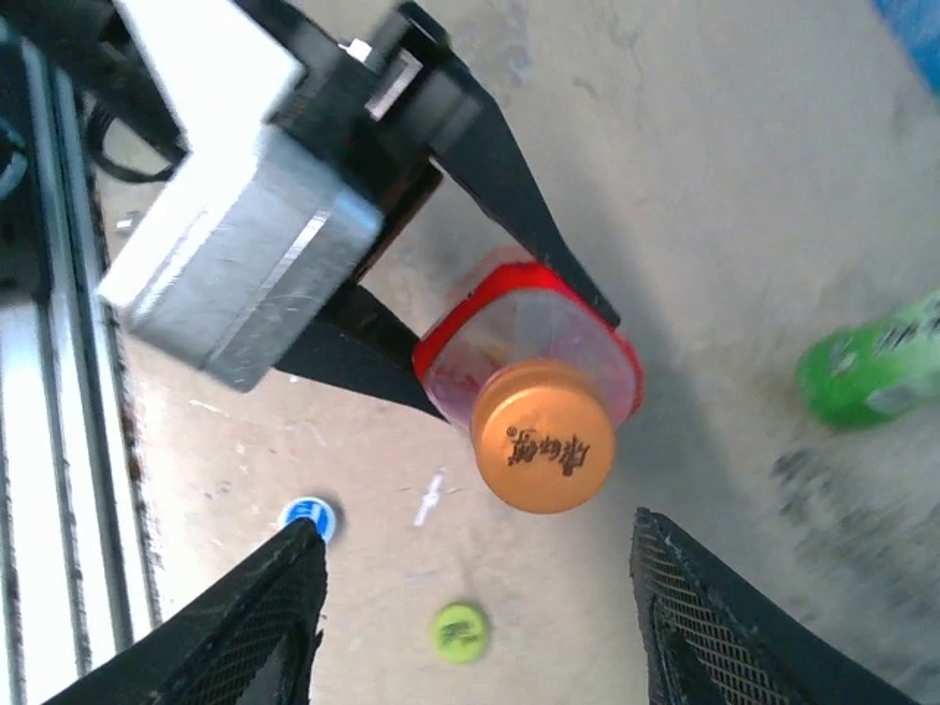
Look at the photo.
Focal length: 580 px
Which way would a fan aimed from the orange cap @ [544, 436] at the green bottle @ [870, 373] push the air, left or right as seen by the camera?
right
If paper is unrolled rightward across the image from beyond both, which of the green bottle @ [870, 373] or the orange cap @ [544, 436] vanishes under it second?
the green bottle
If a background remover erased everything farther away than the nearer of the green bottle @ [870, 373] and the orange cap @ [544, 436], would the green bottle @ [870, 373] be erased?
yes
